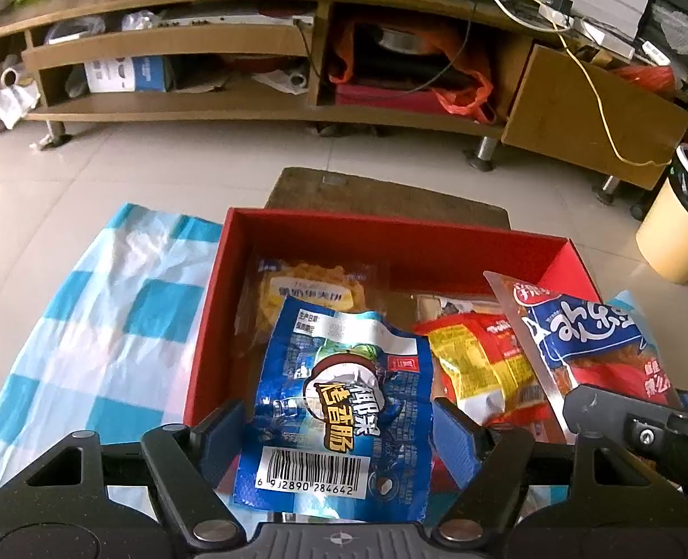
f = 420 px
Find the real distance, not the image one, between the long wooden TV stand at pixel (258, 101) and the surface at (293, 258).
Approximately 0.646 metres.

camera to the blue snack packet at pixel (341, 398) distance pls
Approximately 0.144 metres.

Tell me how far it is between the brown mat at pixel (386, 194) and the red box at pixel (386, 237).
Approximately 0.167 metres.

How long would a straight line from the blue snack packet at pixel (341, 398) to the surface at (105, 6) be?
Approximately 0.893 metres.

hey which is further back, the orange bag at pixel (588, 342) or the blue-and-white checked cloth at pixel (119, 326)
The blue-and-white checked cloth.

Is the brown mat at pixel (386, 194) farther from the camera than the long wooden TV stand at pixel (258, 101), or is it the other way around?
The long wooden TV stand.

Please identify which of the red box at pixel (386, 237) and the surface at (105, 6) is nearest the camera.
The red box at pixel (386, 237).

